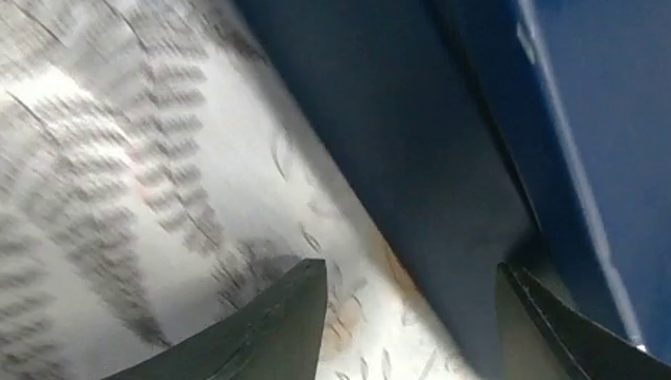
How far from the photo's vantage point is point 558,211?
0.123m

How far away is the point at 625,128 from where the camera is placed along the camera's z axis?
129 millimetres

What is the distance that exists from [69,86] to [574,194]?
0.321 feet

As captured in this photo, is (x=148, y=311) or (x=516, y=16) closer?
(x=516, y=16)

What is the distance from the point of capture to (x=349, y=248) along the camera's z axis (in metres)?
0.162

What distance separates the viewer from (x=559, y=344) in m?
0.088

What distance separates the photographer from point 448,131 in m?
0.127

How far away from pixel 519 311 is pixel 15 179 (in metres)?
0.093

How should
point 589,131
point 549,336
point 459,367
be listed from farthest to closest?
point 459,367 > point 589,131 > point 549,336

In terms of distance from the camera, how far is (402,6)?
0.113 meters

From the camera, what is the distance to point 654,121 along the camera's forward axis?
0.140m

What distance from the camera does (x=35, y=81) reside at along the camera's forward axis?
0.117 metres

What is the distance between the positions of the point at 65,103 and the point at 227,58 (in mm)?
35

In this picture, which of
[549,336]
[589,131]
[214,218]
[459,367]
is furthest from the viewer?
[459,367]

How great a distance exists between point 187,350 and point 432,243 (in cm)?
8.0

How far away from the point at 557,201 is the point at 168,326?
8.4 cm

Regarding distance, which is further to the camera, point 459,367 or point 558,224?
point 459,367

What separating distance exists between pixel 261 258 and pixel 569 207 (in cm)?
7.0

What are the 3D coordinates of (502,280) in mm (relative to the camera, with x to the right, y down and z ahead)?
(36, 19, 129)

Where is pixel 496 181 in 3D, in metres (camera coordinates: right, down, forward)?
(0.035, -0.002, 0.128)

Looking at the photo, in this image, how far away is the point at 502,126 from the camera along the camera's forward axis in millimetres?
117

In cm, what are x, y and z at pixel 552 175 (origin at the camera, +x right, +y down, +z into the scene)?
(4.3, -0.3, 11.8)

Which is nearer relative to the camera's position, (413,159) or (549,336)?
(549,336)
